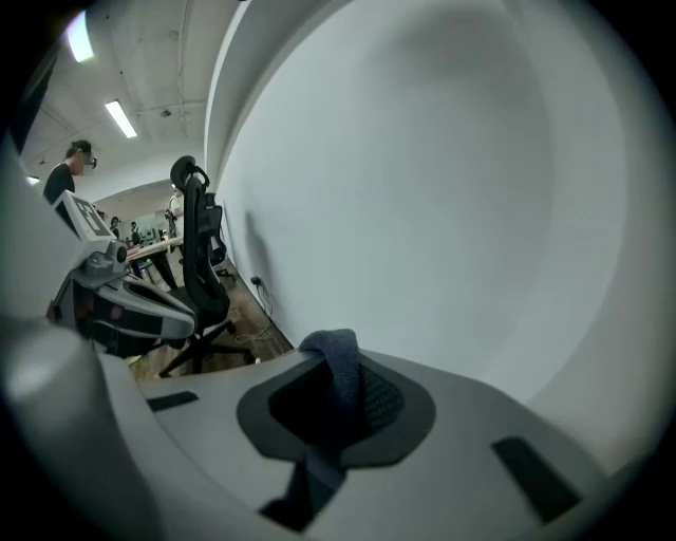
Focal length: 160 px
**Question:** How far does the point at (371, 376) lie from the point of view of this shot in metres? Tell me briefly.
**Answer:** 0.073 m, roughly.

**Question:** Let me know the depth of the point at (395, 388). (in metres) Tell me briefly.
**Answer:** Maybe 0.059 m.

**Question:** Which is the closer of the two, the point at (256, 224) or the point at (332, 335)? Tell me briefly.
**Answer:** The point at (332, 335) is closest.

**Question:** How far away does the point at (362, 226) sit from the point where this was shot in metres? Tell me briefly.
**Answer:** Its depth is about 0.273 m.

